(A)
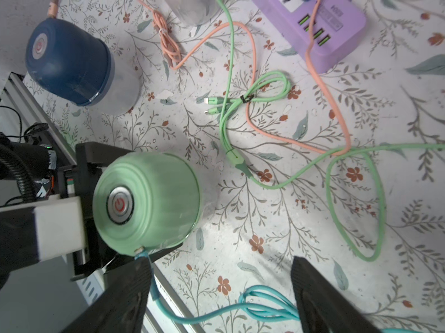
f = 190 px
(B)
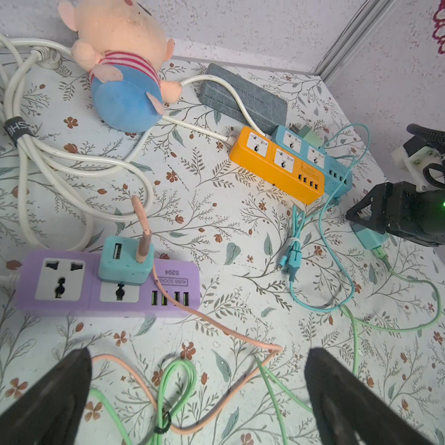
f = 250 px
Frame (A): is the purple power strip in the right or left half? Right
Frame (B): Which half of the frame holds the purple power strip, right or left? Left
